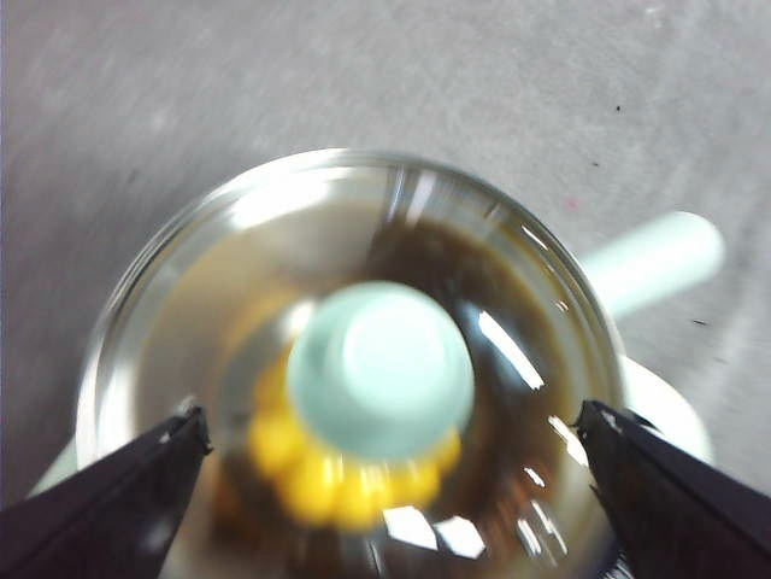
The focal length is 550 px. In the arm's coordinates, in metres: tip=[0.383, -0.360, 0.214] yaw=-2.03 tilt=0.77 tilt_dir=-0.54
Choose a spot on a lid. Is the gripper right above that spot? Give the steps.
Lid: at (351, 363)
Where the gripper would land: (396, 425)
Error right in the image: about -0.011 m
Error up in the image: about 0.011 m
Image right, in the arm's axes = (cos(yaw), sin(yaw)) = (cos(-2.03), sin(-2.03)) = (-0.443, -0.896)
Image up, in the arm's axes = (-sin(yaw), cos(yaw)) = (0.896, -0.443)
Move = error right * image right + error up * image up = -0.011 * (-0.443, -0.896) + 0.011 * (0.896, -0.443) = (0.015, 0.005) m
Target = tip + move = (0.383, -0.360) + (0.015, 0.005) = (0.398, -0.355) m
Length of the move = sqrt(0.015^2 + 0.005^2) = 0.016 m
Lined up (within 0.02 m)? 0.016 < 0.02, so yes
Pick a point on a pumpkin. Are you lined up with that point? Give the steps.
Pumpkin: at (327, 472)
Where the gripper would land: (396, 425)
Error right in the image: about -0.017 m
Error up in the image: about -0.008 m
Image right, in the arm's axes = (cos(yaw), sin(yaw)) = (cos(-2.03), sin(-2.03)) = (-0.443, -0.896)
Image up, in the arm's axes = (-sin(yaw), cos(yaw)) = (0.896, -0.443)
Move = error right * image right + error up * image up = -0.017 * (-0.443, -0.896) + (-0.008) * (0.896, -0.443) = (0.000, 0.019) m
Target = tip + move = (0.383, -0.360) + (0.000, 0.019) = (0.383, -0.341) m
Length of the move = sqrt(0.000^2 + 0.019^2) = 0.019 m
Lined up (within 0.02 m)? 0.019 < 0.02, so yes
